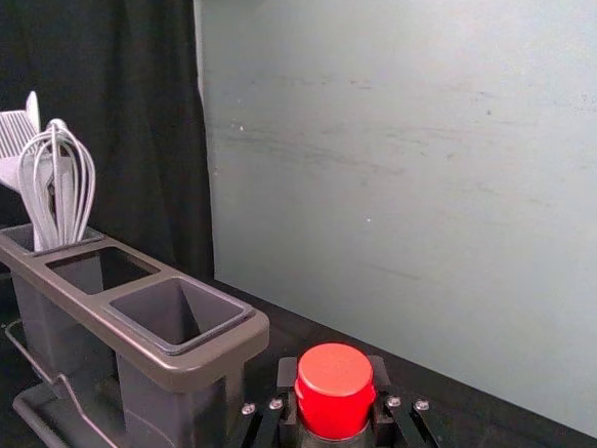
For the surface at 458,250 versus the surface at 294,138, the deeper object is the surface at 294,138.
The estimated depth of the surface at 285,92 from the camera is 79.8 cm.
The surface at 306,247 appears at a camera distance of 87.2 cm.
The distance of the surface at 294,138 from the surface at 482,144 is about 35.8 cm.
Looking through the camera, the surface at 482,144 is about 61.0 cm away.
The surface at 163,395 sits 19.3 cm from the camera.
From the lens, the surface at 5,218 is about 77.7 cm away.
